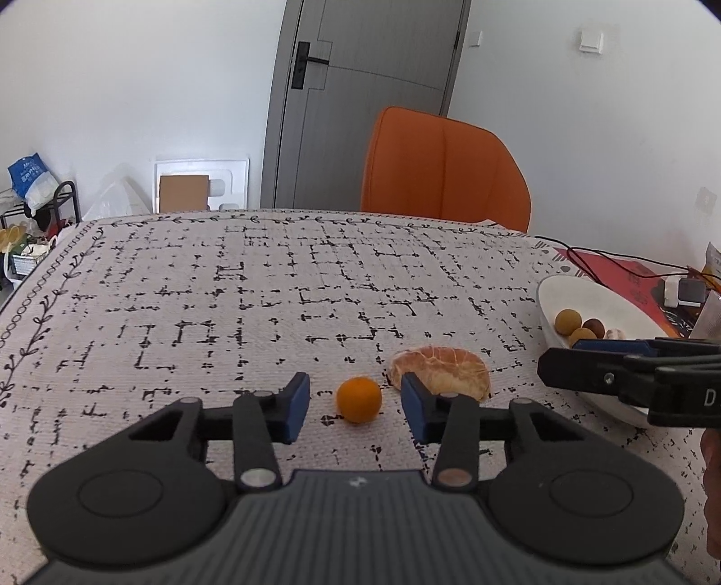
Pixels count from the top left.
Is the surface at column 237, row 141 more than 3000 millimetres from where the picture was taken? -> No.
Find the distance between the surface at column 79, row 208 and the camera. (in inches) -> About 47.9 inches.
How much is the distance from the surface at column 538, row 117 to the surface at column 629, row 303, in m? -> About 1.012 metres.
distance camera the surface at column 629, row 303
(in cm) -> About 29.2 centimetres.
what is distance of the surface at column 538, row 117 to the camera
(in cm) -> About 96.4 centimetres.
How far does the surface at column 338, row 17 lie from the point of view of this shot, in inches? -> About 43.2 inches.
